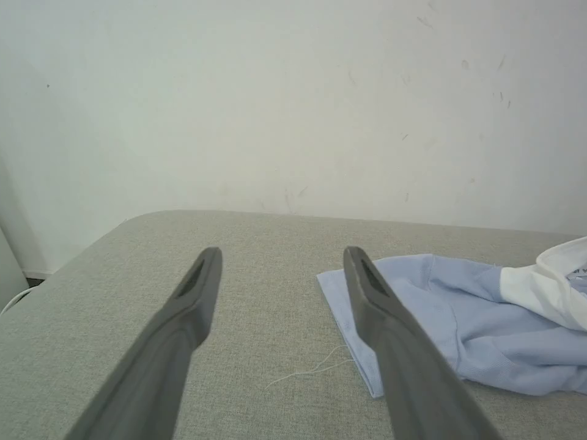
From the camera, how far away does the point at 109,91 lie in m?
0.624

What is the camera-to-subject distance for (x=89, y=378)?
0.244m

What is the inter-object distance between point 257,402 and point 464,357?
0.521 feet

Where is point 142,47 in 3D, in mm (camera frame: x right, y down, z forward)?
(-298, -340, 578)

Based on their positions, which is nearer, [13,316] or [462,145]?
[13,316]

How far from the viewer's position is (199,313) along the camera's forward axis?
0.078m

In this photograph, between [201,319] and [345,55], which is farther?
[345,55]

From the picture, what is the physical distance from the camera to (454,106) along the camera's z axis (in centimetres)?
56.6

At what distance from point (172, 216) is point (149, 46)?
0.345 m

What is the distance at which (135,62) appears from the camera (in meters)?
0.591

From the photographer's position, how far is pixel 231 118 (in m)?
0.624

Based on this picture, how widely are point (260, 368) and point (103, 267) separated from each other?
0.268m

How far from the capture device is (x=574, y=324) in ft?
0.809

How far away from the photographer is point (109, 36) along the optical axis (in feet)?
1.881

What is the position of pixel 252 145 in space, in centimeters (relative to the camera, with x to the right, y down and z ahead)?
(-8.8, -15.9, 64.5)

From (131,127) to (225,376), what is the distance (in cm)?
60.8

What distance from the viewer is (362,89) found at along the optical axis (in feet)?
1.873

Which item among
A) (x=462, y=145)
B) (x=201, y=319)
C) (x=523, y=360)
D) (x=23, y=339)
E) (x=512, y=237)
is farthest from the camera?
(x=462, y=145)

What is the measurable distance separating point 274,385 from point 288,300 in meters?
0.090

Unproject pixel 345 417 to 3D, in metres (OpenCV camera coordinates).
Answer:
(0.037, 0.141, 0.217)

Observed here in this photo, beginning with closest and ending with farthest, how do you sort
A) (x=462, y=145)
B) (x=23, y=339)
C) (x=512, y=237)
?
(x=23, y=339) → (x=512, y=237) → (x=462, y=145)

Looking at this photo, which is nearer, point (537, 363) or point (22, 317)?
point (537, 363)

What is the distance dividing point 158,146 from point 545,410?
73.4 centimetres
